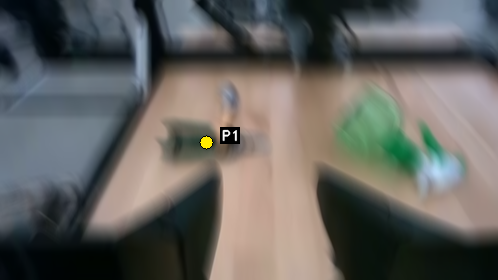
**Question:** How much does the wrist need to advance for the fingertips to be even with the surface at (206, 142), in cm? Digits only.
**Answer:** 27.6

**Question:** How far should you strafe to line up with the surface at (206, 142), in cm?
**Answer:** 7.6 to the left

